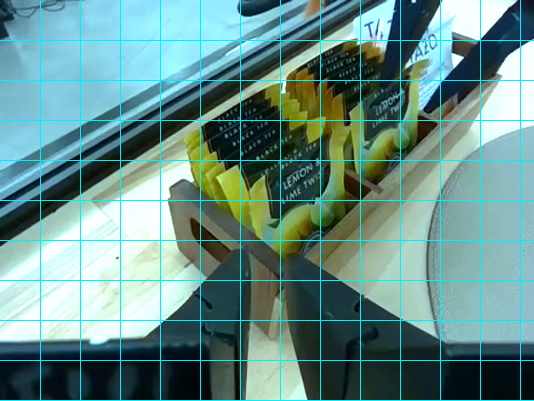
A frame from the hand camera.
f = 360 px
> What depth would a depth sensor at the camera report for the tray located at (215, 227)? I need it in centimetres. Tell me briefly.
Estimated at 15.9 cm.
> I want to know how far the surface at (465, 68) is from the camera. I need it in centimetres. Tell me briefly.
Approximately 16.0 cm.
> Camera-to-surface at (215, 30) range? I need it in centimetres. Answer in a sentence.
The camera is 212.8 cm from the surface at (215, 30).
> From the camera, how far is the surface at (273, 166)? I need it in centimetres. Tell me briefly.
Roughly 16.4 cm.
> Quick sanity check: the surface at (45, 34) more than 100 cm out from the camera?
yep
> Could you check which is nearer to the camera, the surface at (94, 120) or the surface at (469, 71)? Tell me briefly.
The surface at (469, 71), I think.
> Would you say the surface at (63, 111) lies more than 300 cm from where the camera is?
nope
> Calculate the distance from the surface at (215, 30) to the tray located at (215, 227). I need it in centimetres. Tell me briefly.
Close to 223.7 cm.
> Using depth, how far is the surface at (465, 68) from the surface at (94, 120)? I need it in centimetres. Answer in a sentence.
I get 167.3 cm.
